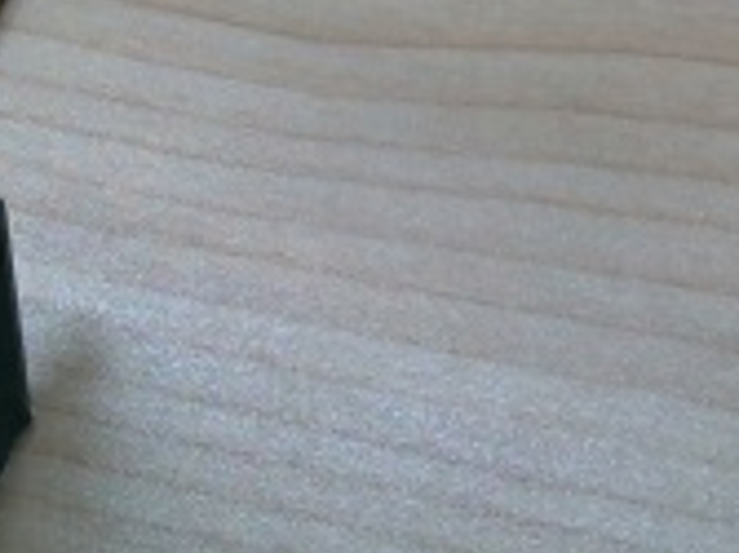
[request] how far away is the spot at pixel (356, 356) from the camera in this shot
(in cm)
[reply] 10.2 cm.
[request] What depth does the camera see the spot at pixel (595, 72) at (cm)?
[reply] 11.5 cm.
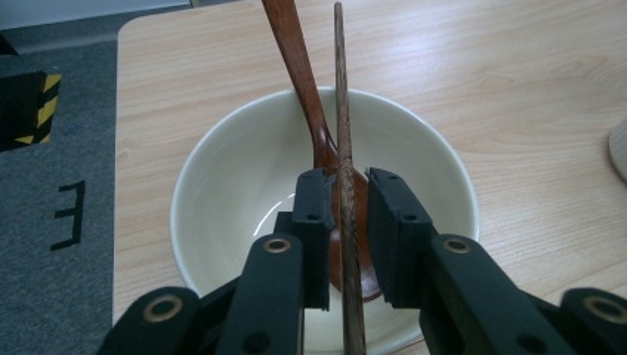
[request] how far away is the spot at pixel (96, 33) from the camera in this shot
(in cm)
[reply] 125.8 cm.
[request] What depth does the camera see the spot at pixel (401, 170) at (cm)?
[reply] 16.7 cm.
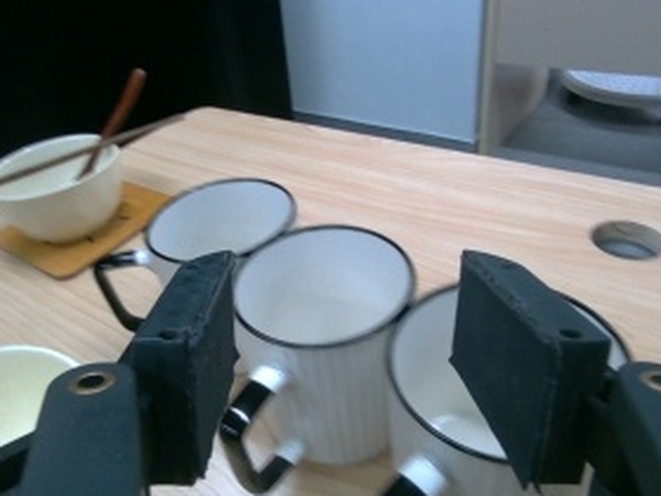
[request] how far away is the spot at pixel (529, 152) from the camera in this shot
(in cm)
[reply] 171.2 cm.
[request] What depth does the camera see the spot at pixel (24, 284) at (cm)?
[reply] 42.4 cm.
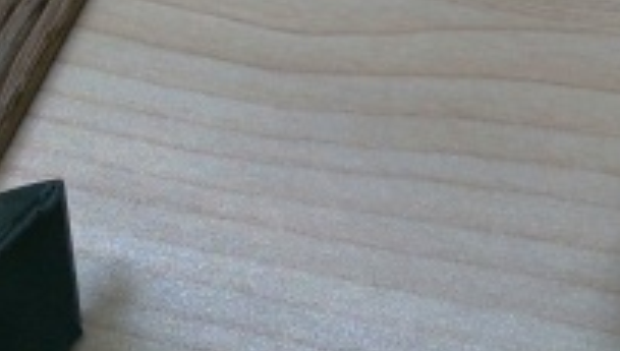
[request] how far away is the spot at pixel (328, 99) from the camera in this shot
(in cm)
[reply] 11.6 cm.
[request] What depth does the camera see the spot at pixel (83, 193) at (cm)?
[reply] 10.9 cm.
